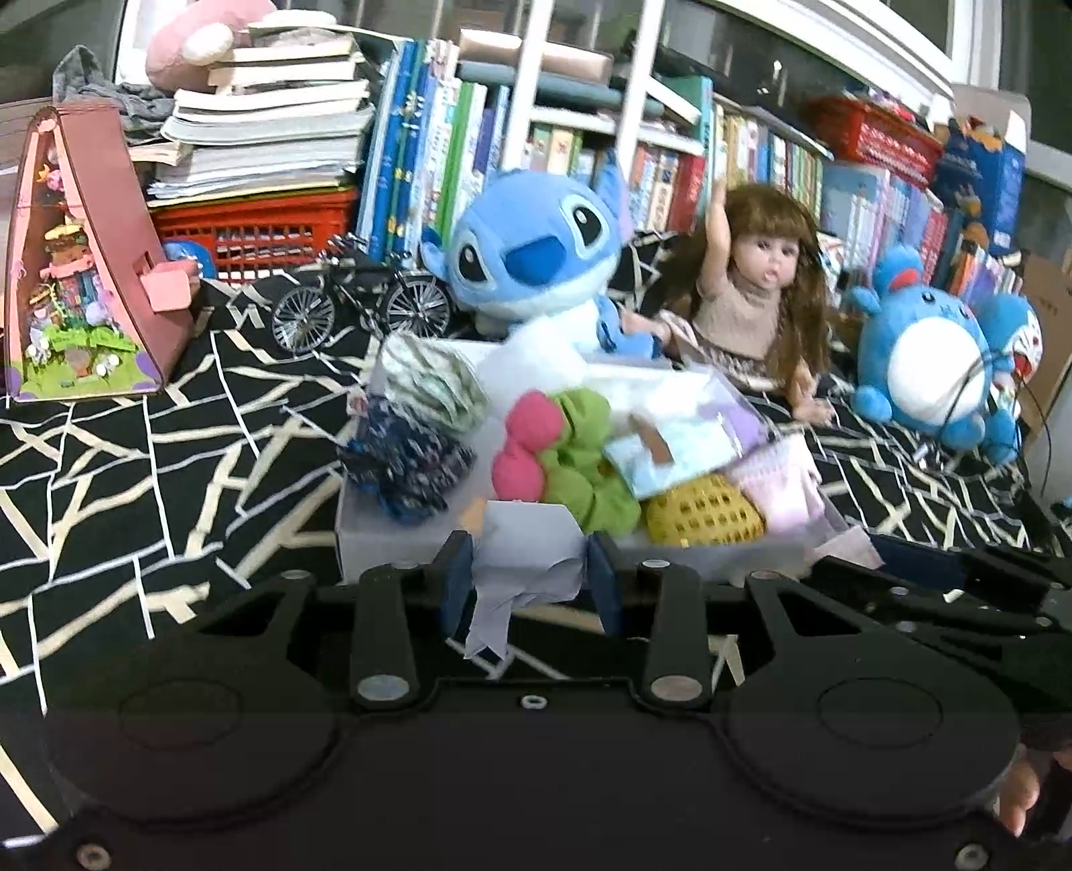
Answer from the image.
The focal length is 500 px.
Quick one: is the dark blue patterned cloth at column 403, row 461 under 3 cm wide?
no
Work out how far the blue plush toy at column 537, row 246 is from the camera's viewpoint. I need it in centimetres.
36.5
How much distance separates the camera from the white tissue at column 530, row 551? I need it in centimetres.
14.6
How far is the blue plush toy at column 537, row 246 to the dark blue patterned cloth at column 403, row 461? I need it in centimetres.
20.1
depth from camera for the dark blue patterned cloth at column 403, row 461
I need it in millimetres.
258
